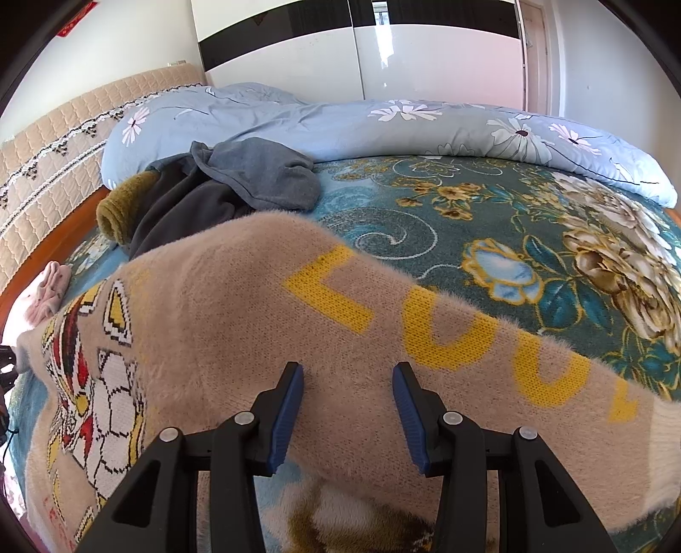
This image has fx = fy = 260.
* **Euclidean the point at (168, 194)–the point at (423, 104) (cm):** 65
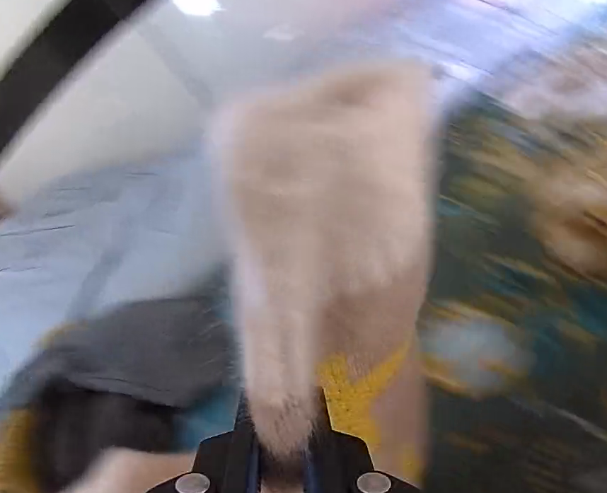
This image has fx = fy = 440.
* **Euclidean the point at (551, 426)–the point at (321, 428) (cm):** 16
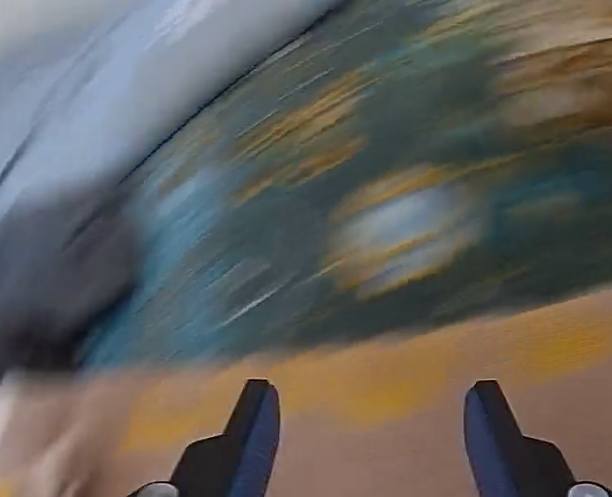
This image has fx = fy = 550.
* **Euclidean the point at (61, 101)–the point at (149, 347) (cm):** 57
